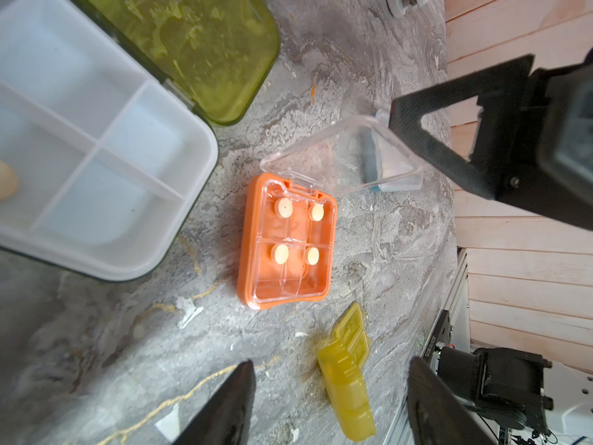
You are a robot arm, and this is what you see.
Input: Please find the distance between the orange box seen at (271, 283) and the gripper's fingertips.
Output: about 5.7 centimetres
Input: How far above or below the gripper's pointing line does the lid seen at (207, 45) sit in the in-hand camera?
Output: 10.7 centimetres up
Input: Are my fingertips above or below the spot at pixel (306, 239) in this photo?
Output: below
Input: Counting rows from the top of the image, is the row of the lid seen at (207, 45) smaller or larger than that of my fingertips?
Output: smaller
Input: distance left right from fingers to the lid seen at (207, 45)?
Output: 5.8 centimetres left
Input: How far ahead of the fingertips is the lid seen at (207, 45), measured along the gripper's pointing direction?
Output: about 7.8 centimetres
